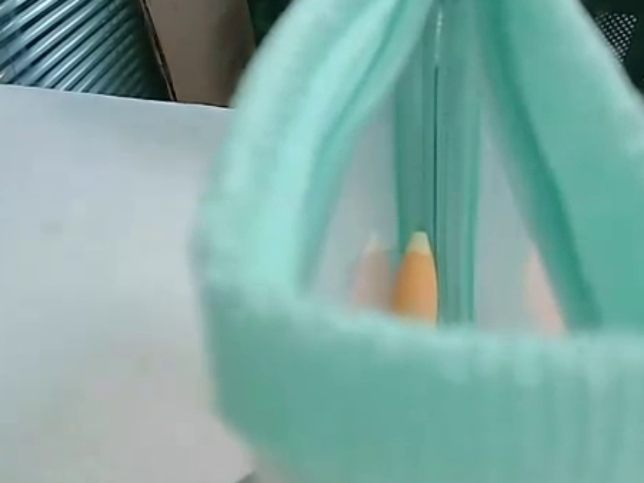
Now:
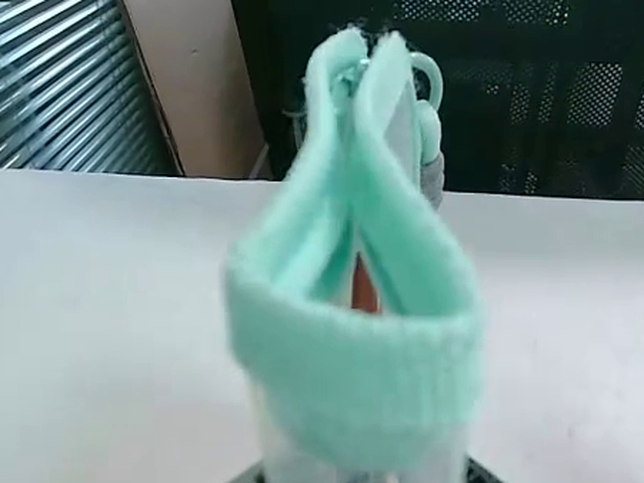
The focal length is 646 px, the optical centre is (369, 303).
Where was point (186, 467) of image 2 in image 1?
[172, 403]
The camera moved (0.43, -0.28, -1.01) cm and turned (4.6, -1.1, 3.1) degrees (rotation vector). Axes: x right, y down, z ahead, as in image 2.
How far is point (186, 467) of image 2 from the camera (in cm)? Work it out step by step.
In image 1: (172, 403)
Lens distortion: small
With the camera's turn undone = (172, 403) rotated by (-4.6, 1.1, -3.1) degrees = (190, 467)
Disparity in x = 190 - 186 = 4 px, too small to triangulate
Depth ≈ 27.6 cm
